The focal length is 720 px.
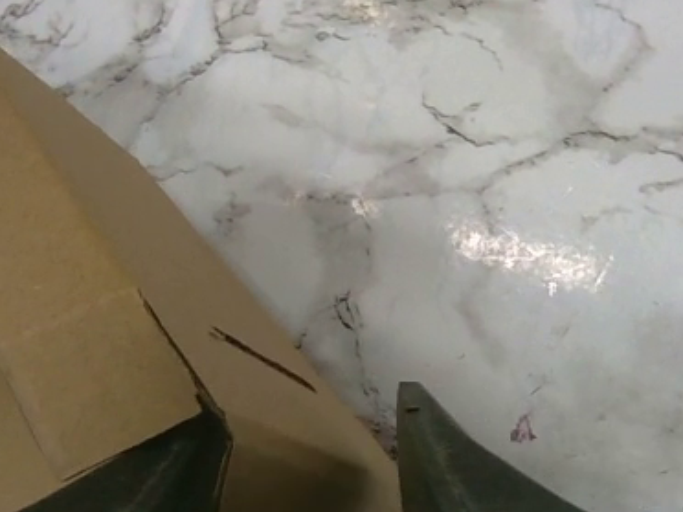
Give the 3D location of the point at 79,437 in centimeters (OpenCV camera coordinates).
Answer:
(-3.9, 2.7, 10.5)

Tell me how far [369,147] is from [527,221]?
0.200 ft

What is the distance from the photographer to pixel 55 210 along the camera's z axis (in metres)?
0.13

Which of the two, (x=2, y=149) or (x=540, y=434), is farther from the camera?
(x=540, y=434)

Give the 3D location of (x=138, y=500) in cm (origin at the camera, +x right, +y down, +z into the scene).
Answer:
(-2.4, 2.9, 8.5)

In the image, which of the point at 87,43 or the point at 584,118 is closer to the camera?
the point at 584,118

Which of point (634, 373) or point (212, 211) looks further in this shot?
point (212, 211)

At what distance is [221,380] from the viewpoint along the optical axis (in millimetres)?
121

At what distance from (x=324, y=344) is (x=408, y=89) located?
9.0cm

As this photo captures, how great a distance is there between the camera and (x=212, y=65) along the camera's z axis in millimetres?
287

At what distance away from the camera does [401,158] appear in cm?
24.3

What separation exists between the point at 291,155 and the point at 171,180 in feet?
0.18

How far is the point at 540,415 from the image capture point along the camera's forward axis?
0.21m

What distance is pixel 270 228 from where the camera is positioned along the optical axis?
26.0 centimetres

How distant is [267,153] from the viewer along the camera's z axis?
267 mm

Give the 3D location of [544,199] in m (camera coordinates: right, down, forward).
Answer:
(0.061, -0.017, 0.219)

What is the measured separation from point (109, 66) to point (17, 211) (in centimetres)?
20.1

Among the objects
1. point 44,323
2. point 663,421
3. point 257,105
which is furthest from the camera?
point 257,105

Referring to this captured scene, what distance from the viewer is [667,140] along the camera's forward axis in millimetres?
207

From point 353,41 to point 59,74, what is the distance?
145 millimetres

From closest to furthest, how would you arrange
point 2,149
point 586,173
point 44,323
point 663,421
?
1. point 44,323
2. point 2,149
3. point 663,421
4. point 586,173

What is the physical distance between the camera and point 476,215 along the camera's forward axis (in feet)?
0.75

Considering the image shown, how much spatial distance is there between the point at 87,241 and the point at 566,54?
0.16 meters
